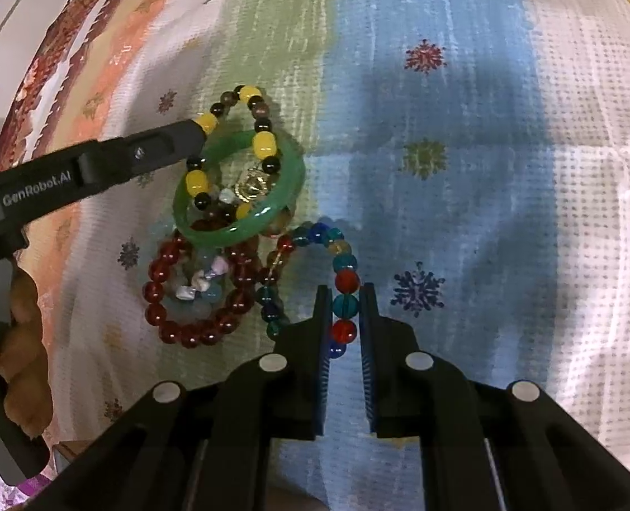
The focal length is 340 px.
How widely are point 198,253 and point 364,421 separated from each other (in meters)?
0.12

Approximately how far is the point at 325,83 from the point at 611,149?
153 millimetres

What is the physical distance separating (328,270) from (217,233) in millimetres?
55

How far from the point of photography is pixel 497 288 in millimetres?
124

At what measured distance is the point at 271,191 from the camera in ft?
0.52

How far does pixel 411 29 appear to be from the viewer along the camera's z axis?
15.5 centimetres

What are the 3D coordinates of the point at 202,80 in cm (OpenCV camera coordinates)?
(-8.5, -12.4, 21.7)

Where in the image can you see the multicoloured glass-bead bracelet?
[342, 263]

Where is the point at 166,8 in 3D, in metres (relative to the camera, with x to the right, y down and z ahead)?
(-0.173, -0.261, 0.278)

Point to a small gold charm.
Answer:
(252, 188)

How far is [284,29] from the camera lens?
0.638 feet

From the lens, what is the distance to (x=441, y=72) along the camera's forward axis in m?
0.14

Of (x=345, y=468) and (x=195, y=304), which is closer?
(x=345, y=468)

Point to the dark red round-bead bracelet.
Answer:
[194, 333]

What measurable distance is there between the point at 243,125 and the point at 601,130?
194mm

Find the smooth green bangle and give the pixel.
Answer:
(292, 182)

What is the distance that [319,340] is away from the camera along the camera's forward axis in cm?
9.3

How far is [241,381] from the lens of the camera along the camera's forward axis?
0.251 feet

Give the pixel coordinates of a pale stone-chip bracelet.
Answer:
[197,291]

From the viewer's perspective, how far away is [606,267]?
103 mm

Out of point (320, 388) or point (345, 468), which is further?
point (345, 468)

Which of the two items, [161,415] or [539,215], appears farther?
[539,215]
